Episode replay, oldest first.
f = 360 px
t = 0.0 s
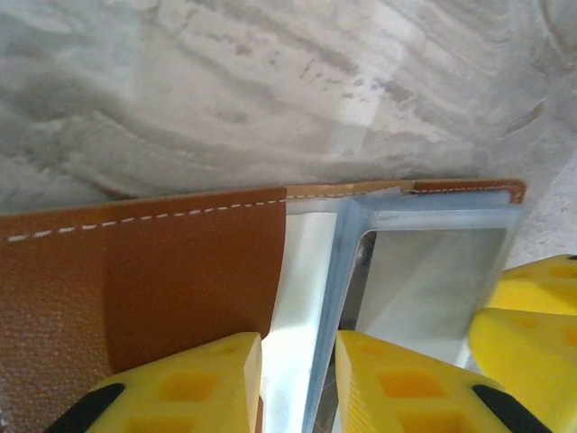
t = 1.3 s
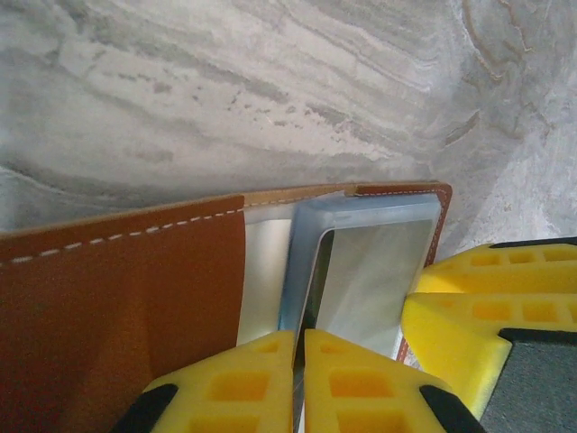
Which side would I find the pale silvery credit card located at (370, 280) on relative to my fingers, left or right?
right

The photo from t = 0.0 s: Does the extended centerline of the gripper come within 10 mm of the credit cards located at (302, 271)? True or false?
false

